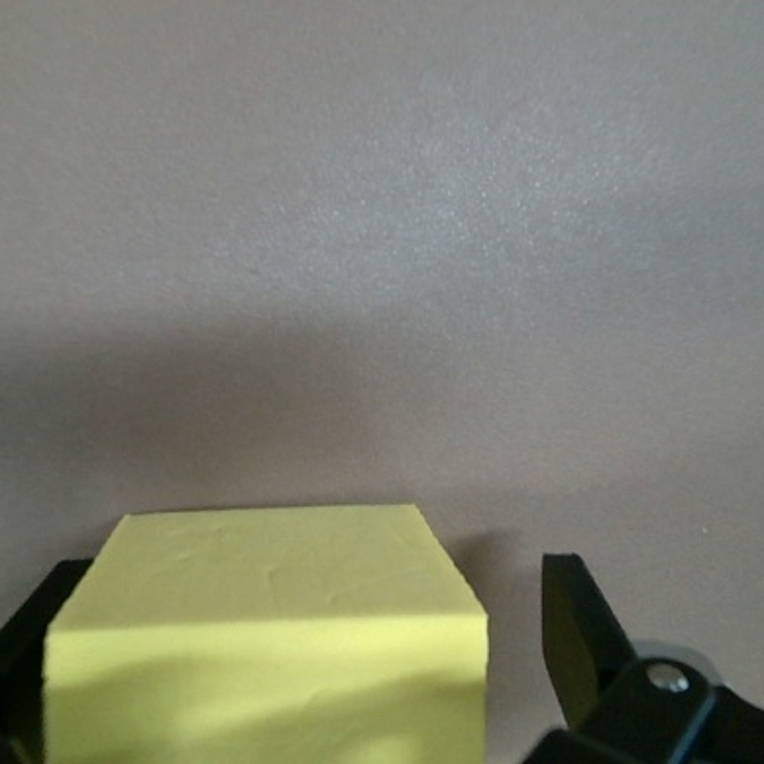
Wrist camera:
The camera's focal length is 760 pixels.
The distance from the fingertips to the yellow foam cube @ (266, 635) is six centimetres.
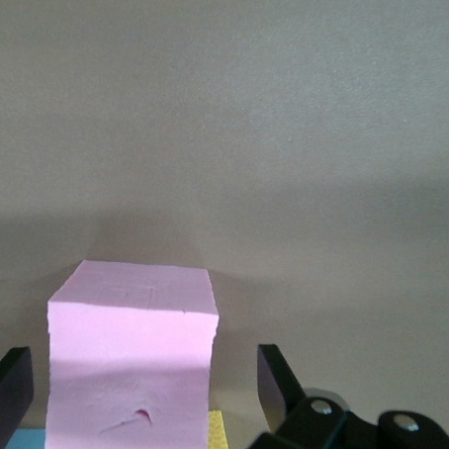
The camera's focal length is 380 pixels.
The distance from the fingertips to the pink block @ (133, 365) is three centimetres.
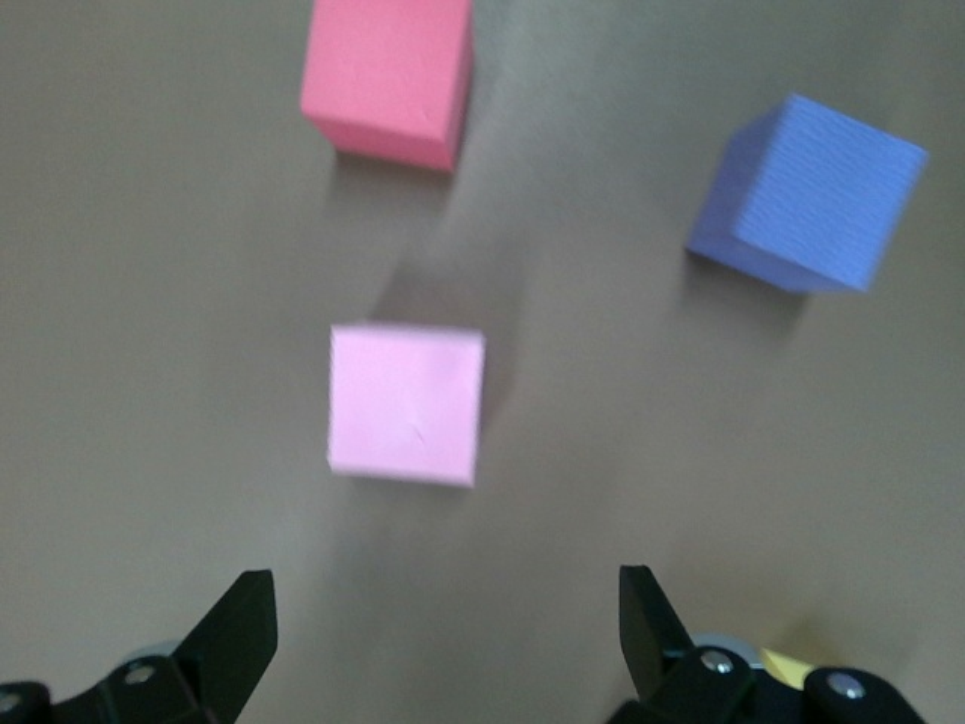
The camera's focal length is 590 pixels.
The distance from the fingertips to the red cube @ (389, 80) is nineteen centimetres.
